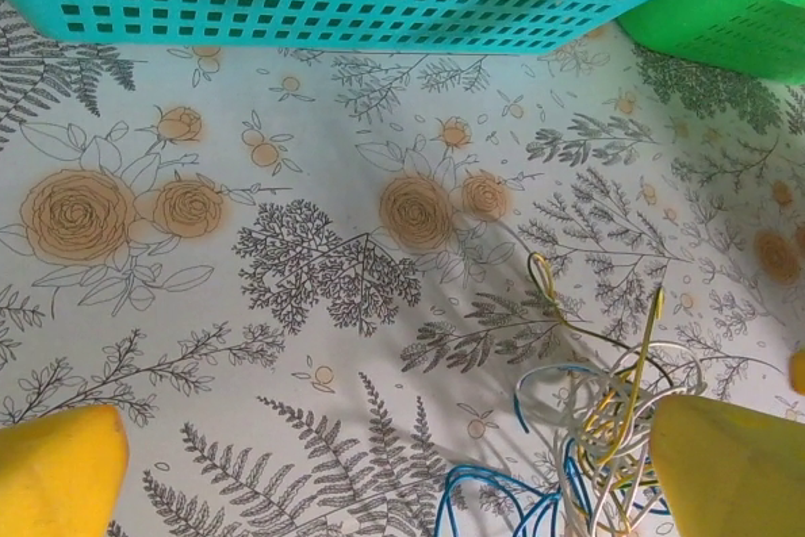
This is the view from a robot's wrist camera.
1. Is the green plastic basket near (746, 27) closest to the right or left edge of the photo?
right
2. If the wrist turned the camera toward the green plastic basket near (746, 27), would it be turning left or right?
right
